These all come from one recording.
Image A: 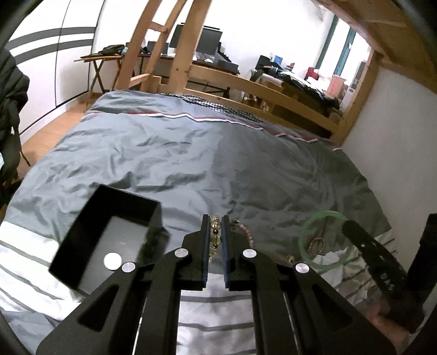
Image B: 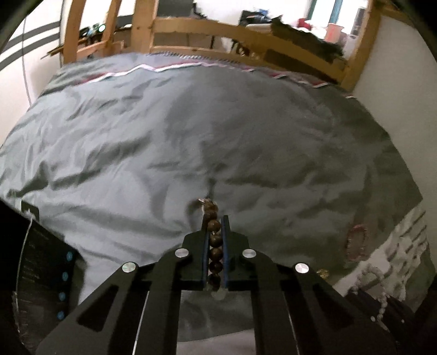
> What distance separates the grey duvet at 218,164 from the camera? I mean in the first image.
It's roughly 0.417 metres from the lens.
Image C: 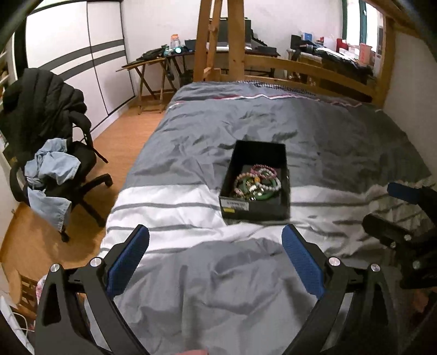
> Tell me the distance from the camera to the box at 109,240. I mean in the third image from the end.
It's roughly 0.230 metres from the lens.
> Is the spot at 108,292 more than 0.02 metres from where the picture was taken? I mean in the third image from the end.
Yes
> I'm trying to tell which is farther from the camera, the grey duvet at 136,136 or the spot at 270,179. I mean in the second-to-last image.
The spot at 270,179 is further.
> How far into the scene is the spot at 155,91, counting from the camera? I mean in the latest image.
I'd say 2.156 metres.
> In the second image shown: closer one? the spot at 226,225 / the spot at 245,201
The spot at 226,225.
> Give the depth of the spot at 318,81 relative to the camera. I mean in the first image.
Approximately 1.236 metres.
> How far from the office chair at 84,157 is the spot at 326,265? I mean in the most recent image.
About 1.021 metres.
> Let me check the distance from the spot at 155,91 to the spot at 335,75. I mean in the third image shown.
2.315 metres
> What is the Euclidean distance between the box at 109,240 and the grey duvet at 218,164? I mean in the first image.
Roughly 0.299 metres in a straight line.
